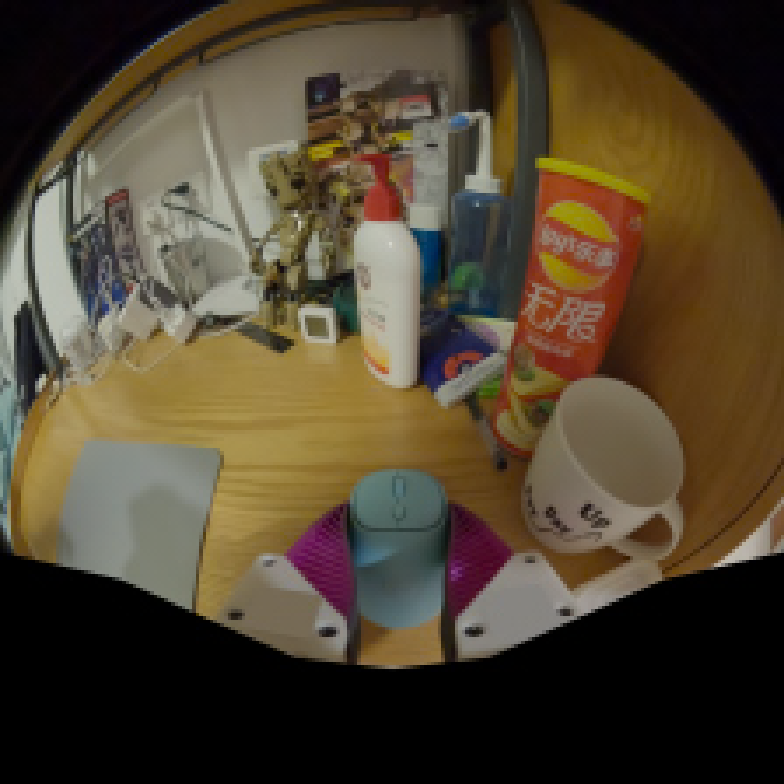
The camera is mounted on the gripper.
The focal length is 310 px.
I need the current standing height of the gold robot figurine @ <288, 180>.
It stands 0.212 metres high.
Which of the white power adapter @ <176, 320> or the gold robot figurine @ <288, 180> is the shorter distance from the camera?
The gold robot figurine, it seems.
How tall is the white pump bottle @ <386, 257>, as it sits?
It's 0.176 metres tall.
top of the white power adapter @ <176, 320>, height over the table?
Its top is 0.043 metres up.
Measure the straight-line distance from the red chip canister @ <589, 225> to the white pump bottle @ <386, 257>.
0.140 metres
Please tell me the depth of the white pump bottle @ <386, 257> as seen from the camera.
Roughly 0.205 metres.
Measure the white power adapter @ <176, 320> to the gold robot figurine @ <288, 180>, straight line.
They're about 0.247 metres apart.
